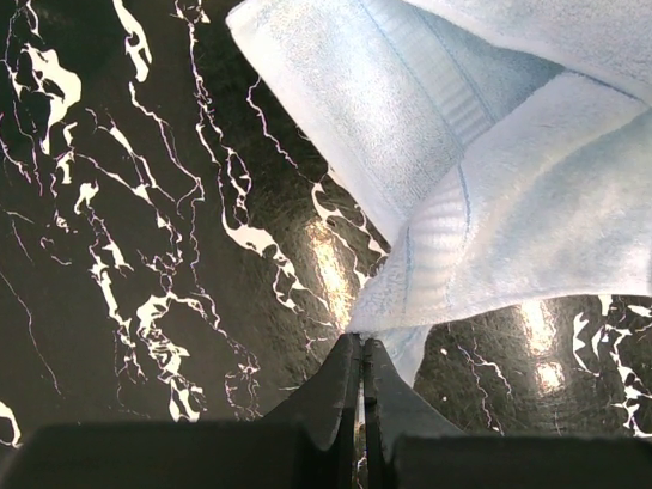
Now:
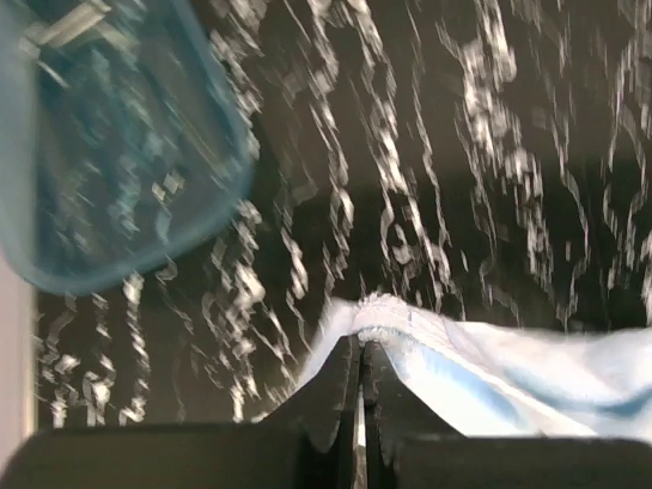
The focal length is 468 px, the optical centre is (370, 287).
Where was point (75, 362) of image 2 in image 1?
out of view
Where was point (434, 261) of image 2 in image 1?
out of view
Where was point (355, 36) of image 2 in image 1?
out of view
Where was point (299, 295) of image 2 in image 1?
[144, 78]
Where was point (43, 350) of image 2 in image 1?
out of view
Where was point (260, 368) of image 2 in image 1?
[119, 223]
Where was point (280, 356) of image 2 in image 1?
[145, 196]
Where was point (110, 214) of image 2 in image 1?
out of view
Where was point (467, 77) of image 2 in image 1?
out of view
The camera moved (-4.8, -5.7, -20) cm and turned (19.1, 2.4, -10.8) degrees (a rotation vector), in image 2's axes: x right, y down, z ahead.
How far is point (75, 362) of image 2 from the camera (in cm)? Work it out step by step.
In image 1: out of view, so can't triangulate
Estimated depth ≈ 48.4 cm
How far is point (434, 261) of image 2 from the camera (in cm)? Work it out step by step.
In image 1: out of view, so can't triangulate
Estimated depth ≈ 47.2 cm
